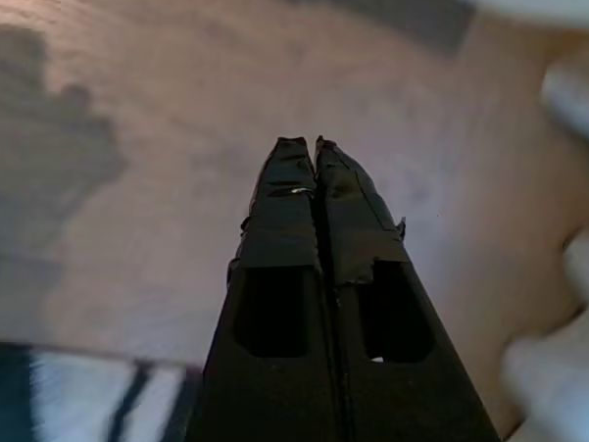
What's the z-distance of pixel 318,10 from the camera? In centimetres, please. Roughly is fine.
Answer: 60 centimetres
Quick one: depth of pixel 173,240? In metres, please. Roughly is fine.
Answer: 0.62 metres
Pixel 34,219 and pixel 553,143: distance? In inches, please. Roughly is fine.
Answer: 24 inches
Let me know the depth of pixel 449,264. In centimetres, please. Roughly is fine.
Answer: 78 centimetres
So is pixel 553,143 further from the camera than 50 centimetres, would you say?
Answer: yes
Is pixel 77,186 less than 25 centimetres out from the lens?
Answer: no
